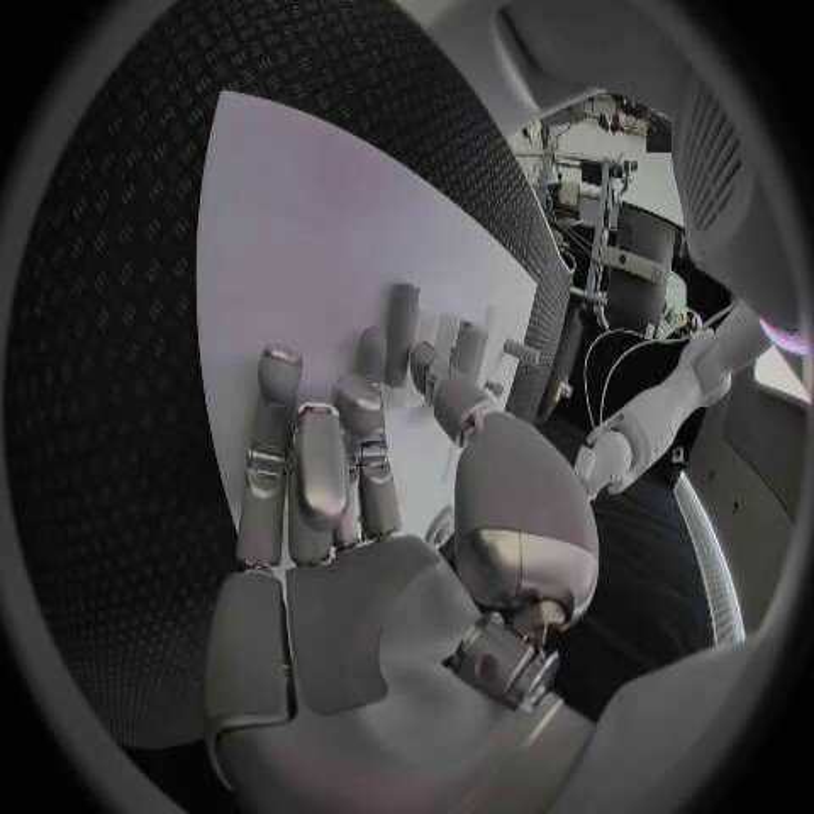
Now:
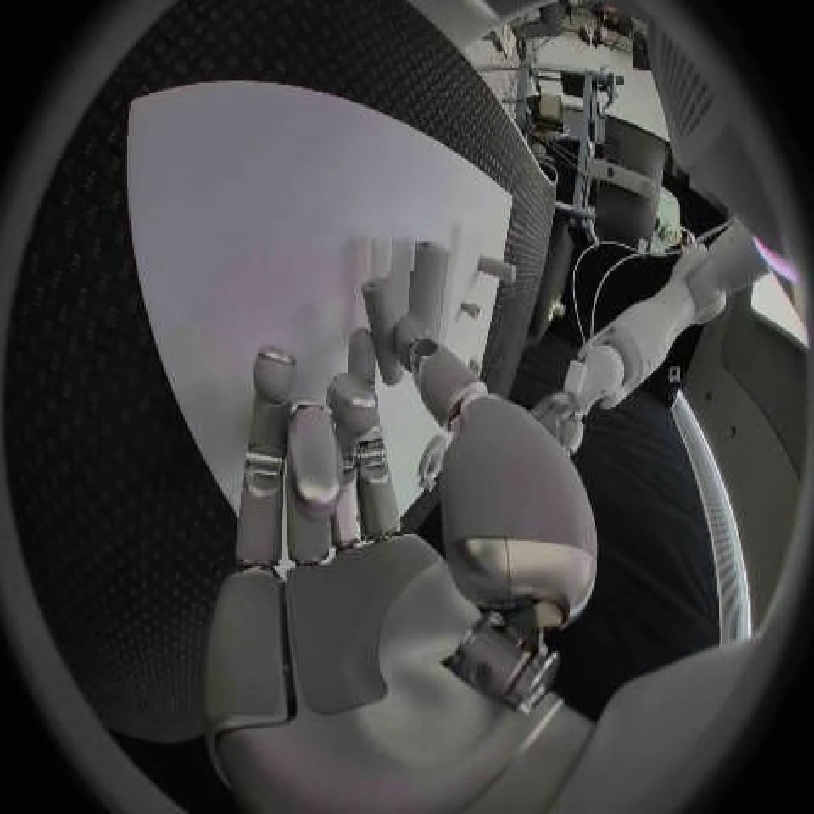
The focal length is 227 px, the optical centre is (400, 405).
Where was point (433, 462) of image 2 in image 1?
[443, 529]
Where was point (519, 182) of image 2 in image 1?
[542, 267]
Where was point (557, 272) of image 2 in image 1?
[566, 354]
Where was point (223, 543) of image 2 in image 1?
[223, 578]
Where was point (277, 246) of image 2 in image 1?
[336, 296]
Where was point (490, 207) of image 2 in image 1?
[518, 292]
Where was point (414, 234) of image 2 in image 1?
[456, 313]
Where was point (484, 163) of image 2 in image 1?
[516, 250]
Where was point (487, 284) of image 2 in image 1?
[509, 364]
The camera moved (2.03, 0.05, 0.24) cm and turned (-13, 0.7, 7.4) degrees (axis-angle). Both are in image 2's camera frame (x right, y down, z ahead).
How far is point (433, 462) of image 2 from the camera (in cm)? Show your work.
In image 1: (443, 529)
Lens distortion: too large to triangulate
Depth ≈ 33.2 cm
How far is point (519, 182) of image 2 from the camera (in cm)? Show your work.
In image 1: (542, 267)
Lens distortion: too large to triangulate
Depth ≈ 26.5 cm
